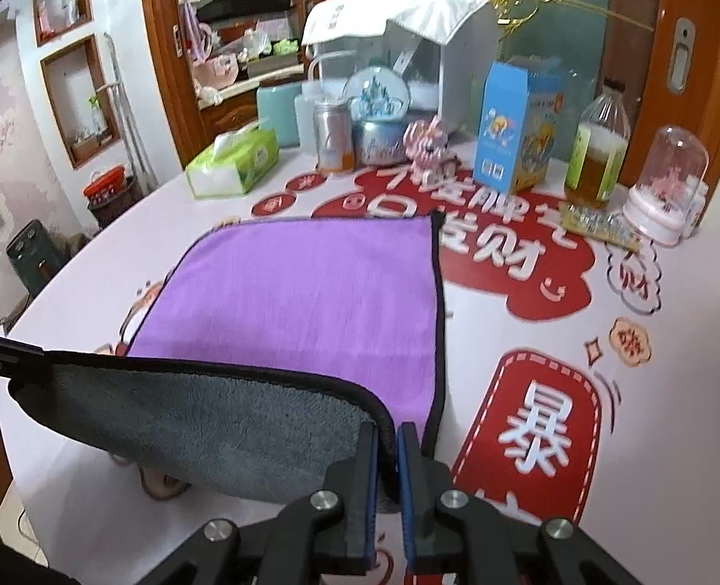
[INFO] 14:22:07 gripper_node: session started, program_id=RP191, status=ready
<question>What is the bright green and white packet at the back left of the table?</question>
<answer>A pack of tissues</answer>
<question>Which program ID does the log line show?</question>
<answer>The log line shows program ID RP191.</answer>
<question>Find the distance between the spot at pixel x=172, y=309 and the camera. (in centimetres)</question>
<answer>Approximately 31.3cm.</answer>
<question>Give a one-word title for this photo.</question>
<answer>Folding</answer>
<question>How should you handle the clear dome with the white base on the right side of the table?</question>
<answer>Gently, keeping it upright</answer>
